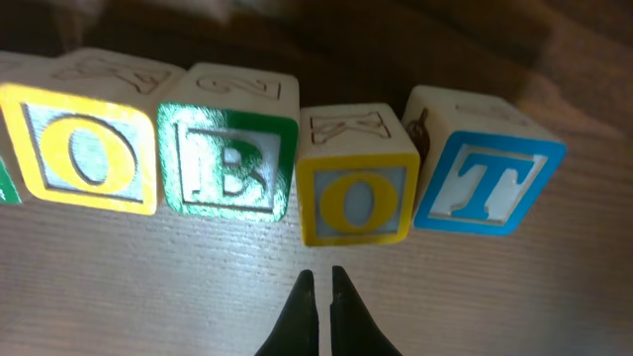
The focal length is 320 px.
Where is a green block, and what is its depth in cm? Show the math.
Location: (227, 148)
Edge pixels: (160, 156), (292, 171)
Size in pixels = √((292 − 160)² + (171 − 156)²) = 133 px
True size ≈ 3.0 cm
Distance from the camera = focal length × true size ÷ size in pixels = 320 × 3.0 ÷ 133 = 7.2 cm
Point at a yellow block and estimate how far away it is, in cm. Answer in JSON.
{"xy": [91, 115], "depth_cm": 6.6}
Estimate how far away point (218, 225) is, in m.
0.124
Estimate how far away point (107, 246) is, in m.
0.129
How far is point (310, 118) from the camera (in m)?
0.089
